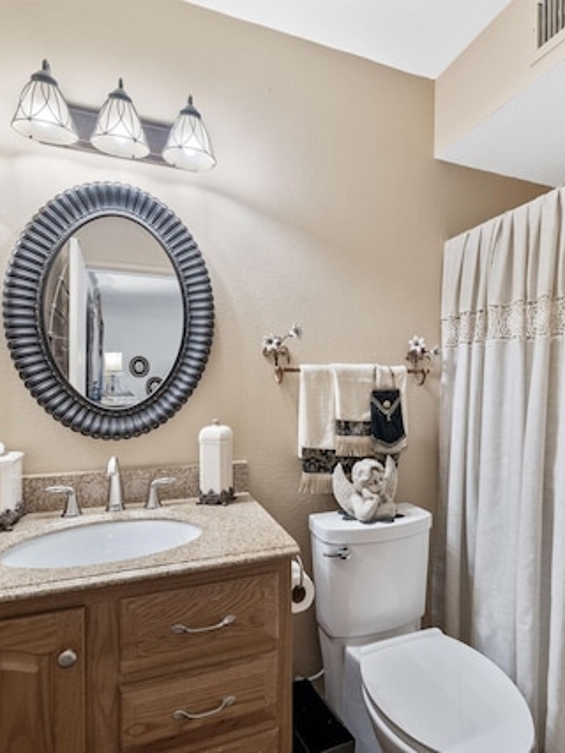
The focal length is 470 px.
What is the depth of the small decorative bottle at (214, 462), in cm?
150.1
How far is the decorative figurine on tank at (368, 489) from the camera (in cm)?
163.2
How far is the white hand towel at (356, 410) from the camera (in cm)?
173.7
